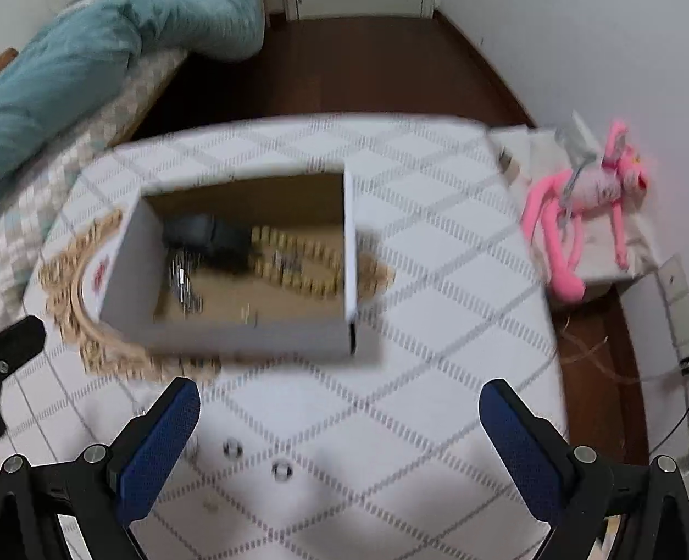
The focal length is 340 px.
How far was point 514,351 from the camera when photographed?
9.41 inches

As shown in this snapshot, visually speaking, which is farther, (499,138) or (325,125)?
(499,138)

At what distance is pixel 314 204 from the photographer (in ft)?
0.890

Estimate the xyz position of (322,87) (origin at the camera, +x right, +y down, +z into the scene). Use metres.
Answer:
(-0.086, -0.770, 1.196)

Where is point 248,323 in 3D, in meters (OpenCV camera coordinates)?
(-0.055, 0.025, 0.187)

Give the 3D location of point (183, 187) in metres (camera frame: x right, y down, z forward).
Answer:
(-0.130, -0.075, 0.244)

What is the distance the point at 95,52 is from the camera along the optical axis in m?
0.361

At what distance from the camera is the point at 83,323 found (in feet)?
0.861

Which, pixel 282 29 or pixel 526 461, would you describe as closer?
pixel 526 461

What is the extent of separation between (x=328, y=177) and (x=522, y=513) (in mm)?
294

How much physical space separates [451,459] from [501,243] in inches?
7.57

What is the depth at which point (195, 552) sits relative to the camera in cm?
17.1

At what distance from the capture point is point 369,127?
37.0cm

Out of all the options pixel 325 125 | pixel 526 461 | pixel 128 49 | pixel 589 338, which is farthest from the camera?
pixel 589 338

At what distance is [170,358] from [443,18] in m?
2.249

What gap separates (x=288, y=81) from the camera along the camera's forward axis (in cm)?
123.2

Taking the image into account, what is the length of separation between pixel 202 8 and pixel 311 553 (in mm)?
1055

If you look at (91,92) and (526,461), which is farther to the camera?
(91,92)

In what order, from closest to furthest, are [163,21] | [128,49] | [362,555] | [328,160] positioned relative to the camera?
[362,555], [328,160], [128,49], [163,21]

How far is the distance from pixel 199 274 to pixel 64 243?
0.228 meters

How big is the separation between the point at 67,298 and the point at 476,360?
1.328 feet

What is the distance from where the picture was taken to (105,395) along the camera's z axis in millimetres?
230

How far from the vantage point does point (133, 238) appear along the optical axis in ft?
0.764
